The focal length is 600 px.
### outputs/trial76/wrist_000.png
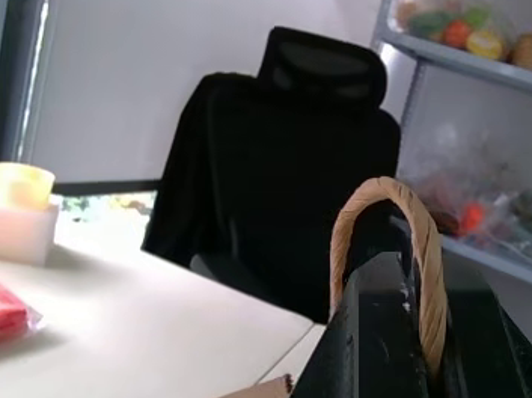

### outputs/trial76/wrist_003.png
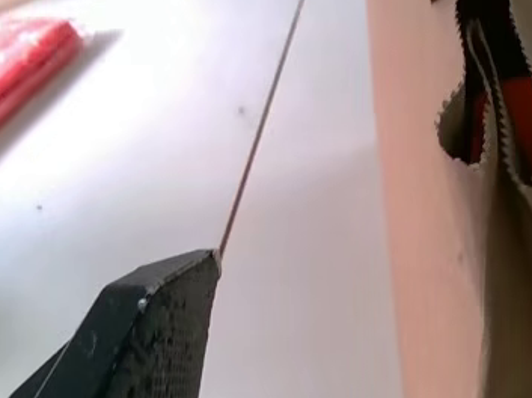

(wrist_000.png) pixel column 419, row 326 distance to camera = 7 cm
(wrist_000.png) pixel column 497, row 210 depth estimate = 154 cm
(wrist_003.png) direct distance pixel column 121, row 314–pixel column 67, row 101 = 38 cm
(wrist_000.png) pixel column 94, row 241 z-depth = 77 cm
